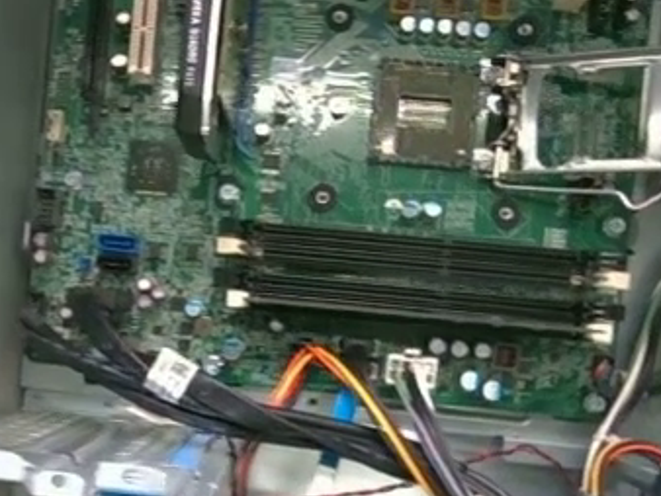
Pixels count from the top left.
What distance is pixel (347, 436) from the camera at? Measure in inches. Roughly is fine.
11 inches

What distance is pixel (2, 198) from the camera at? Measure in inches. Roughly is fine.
11 inches

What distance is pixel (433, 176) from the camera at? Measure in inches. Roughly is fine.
13 inches

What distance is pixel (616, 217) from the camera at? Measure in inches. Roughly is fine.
13 inches

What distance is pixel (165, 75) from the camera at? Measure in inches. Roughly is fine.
13 inches

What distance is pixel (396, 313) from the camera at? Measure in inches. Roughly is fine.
12 inches

